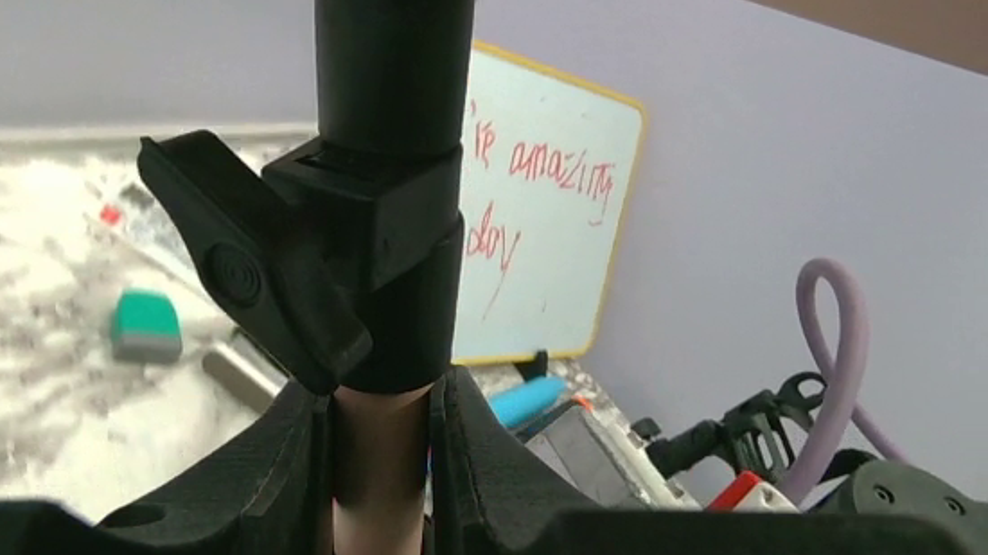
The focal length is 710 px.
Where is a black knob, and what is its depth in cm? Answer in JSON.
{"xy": [263, 270], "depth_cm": 8.4}
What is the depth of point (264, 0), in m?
0.637
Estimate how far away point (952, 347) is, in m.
0.631
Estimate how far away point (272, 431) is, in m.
0.101
